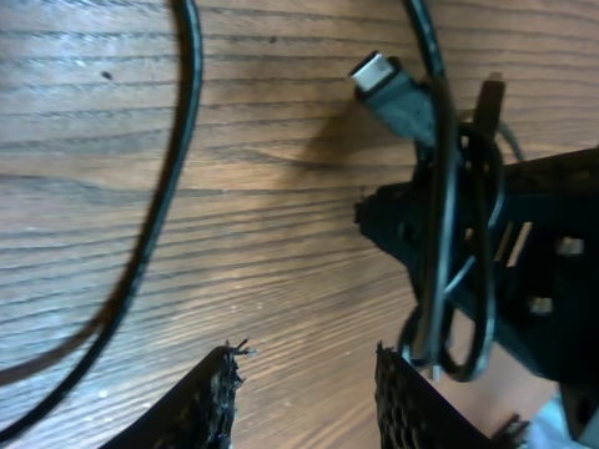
Now determine: the spot at pixel <411, 301> or the spot at pixel <293, 154>, which is farther from the camera?
(1) the spot at pixel <411, 301> (2) the spot at pixel <293, 154>
(1)
The spot at pixel <580, 186> vs the spot at pixel <190, 171>: is the first one farther from the camera?
(1) Yes (2) No
(2)
which of the spot at pixel <318, 237> and the spot at pixel <491, 104> does the camera see from farther away
(1) the spot at pixel <318, 237> (2) the spot at pixel <491, 104>
(1)
The spot at pixel <129, 323> is less than 320 millimeters from camera, true?
(1) Yes (2) No
(1)
Next, the distance between the spot at pixel <411, 301> and the spot at pixel <491, 104>.
(1) 154 millimeters (2) 107 millimeters
(1)
Please give distance of the spot at pixel <190, 171> from the spot at pixel <318, 237>.
(1) 220 millimeters (2) 149 millimeters (3) 101 millimeters (4) 69 millimeters
(4)
